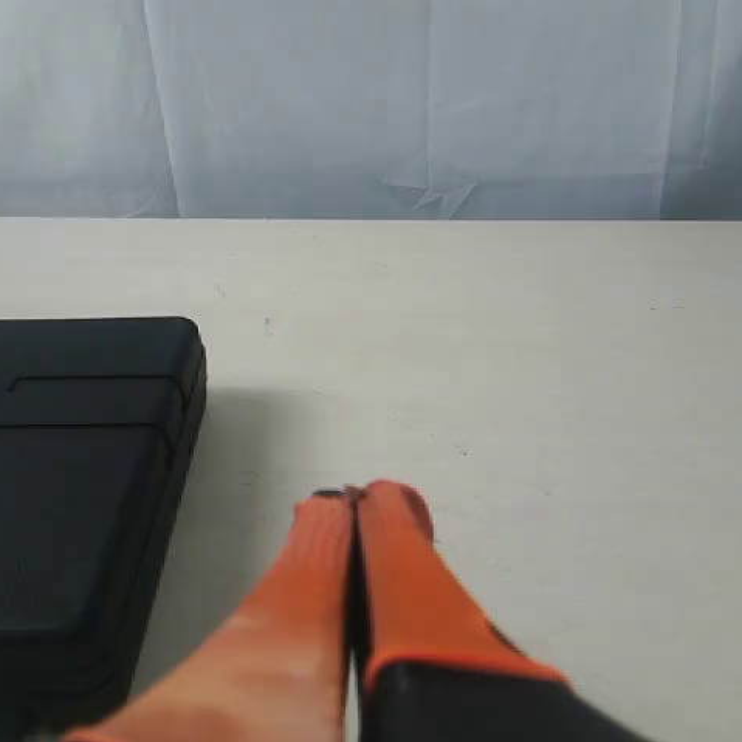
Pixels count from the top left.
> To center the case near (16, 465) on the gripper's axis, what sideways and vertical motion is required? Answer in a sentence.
To line the gripper up with the case near (16, 465) in its own frame, it should move 14.1 cm left and 9.0 cm down.
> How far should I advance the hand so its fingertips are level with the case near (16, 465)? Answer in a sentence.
Along where the gripper points, the separation between its tips and the case near (16, 465) is 18.4 cm.
